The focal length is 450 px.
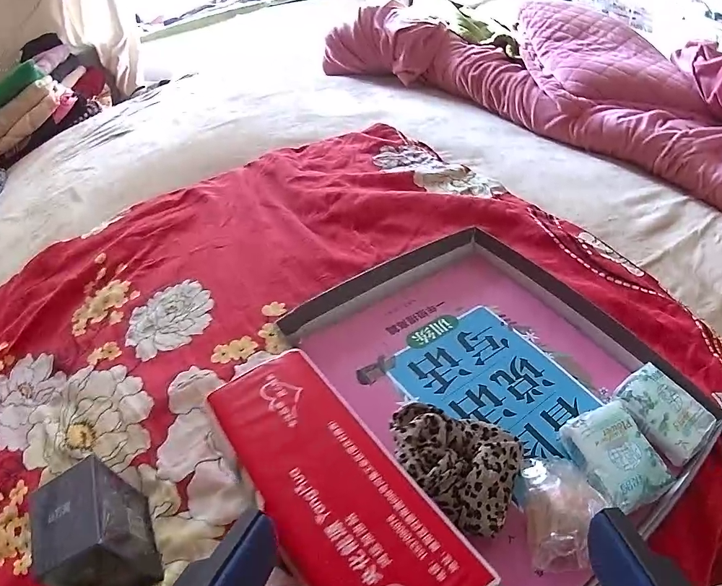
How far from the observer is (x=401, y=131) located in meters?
0.762

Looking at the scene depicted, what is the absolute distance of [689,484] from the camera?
0.234 meters

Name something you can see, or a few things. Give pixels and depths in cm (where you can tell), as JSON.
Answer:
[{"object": "red tissue pack", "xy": [346, 502], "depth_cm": 19.1}, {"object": "clear bag", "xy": [554, 516]}, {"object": "shallow dark-rimmed box tray", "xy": [554, 281], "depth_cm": 37.5}, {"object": "leopard-print cloth", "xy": [457, 461], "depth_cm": 23.8}, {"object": "dark cube box", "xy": [89, 530], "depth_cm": 21.2}, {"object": "pink quilt", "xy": [621, 98], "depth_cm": 67.0}]

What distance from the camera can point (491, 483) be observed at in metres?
0.238

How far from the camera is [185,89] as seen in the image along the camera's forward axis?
1352mm

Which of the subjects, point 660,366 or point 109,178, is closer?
point 660,366

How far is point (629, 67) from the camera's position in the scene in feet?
2.283

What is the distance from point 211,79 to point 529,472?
5.277 feet

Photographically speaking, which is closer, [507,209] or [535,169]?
[507,209]

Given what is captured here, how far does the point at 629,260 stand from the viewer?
435 millimetres

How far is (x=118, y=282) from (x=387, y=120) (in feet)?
1.833

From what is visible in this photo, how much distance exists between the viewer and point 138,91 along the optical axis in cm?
202.7

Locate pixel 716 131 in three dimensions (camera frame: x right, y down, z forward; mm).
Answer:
(620, -350, 590)

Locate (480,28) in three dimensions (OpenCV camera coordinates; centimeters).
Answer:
(26.2, -70.0, 96.9)

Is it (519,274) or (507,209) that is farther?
(507,209)

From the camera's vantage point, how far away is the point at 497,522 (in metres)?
0.225

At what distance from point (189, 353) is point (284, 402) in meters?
0.198

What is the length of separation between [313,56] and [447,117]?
2.931 feet
